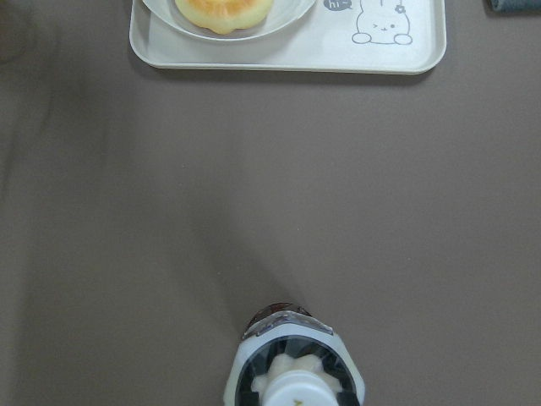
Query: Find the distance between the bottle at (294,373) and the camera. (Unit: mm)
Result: 167 mm
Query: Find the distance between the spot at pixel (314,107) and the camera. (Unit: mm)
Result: 382 mm
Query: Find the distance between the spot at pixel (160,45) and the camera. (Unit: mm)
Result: 390 mm
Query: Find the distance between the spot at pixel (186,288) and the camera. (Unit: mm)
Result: 352 mm
